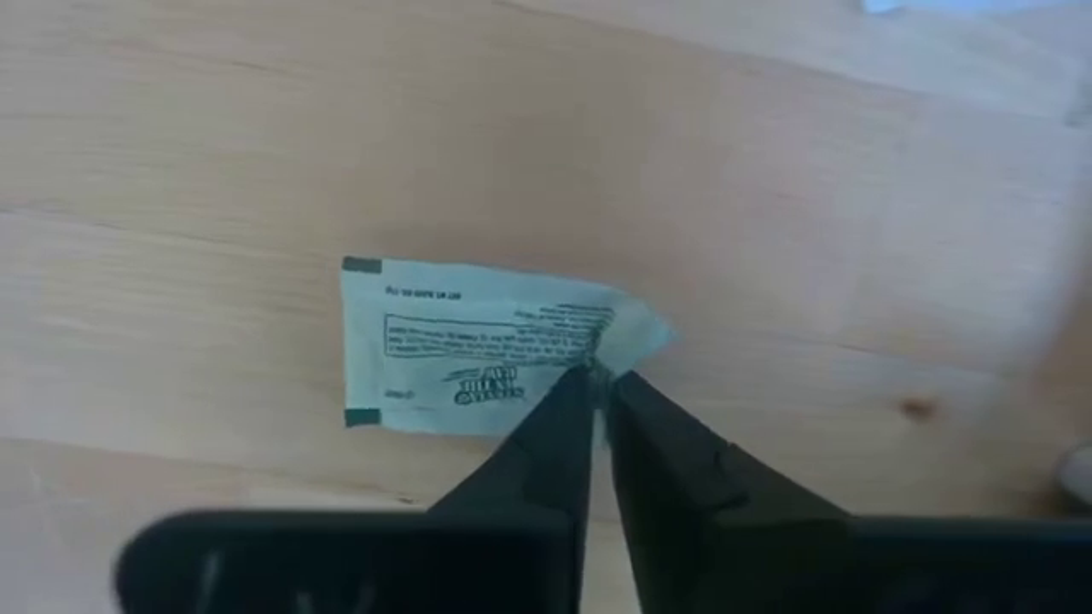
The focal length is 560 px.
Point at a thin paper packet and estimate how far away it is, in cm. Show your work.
Pixel: (468, 333)
Edges: (345, 343), (643, 358)
Size in the image = √((643 - 345)² + (358 - 343)²) = 298 px
Real size ≈ 5.4 cm
Distance = focal length · real size / size in the image = 560 · 5.4 / 298 = 10.1 cm
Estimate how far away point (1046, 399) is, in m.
0.109
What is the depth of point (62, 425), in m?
0.103
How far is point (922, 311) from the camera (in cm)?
10.2
